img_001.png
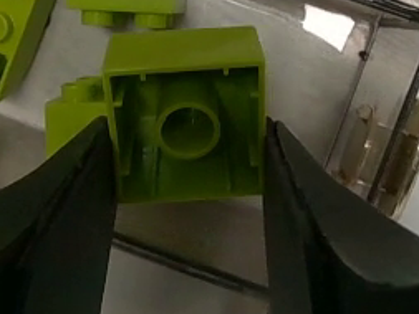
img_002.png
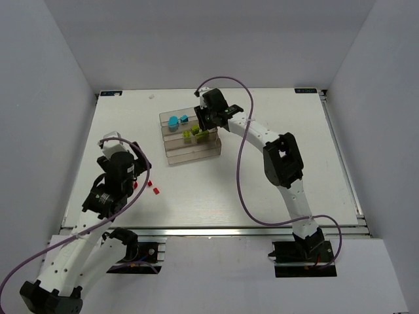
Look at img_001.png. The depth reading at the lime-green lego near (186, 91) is fourteen centimetres.
